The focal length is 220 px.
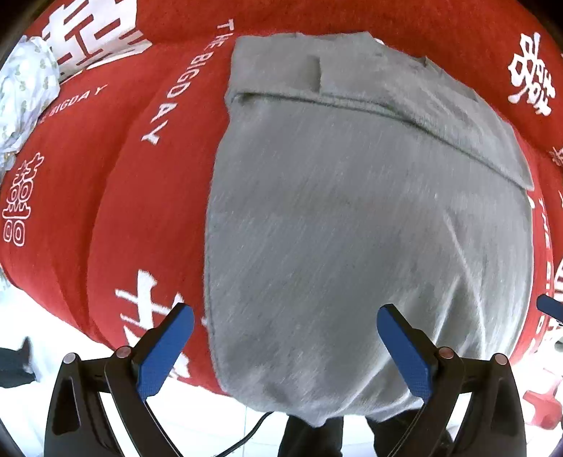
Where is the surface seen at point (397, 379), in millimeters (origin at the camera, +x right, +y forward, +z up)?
(104, 145, -133)

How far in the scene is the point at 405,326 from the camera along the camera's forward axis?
0.081 metres

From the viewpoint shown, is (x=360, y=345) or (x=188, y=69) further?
(x=188, y=69)

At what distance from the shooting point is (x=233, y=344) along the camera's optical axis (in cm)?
15.9

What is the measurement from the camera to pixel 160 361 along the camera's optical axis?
0.069 meters

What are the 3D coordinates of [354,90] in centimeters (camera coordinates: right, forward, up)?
(7.9, 20.3, 15.2)

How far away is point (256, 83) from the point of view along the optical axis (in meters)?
0.200

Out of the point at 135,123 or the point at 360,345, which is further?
the point at 135,123

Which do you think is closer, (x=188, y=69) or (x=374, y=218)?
(x=374, y=218)

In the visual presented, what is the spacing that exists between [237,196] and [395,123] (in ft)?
0.580

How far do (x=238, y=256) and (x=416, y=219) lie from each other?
151 mm

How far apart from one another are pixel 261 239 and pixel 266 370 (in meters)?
0.108

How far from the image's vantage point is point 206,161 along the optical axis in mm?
195

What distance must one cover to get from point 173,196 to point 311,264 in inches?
5.45

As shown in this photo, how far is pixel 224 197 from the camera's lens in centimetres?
17.6

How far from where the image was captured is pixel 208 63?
253 millimetres

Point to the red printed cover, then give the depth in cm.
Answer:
(102, 196), 21.4 cm

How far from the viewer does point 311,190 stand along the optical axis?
175 millimetres
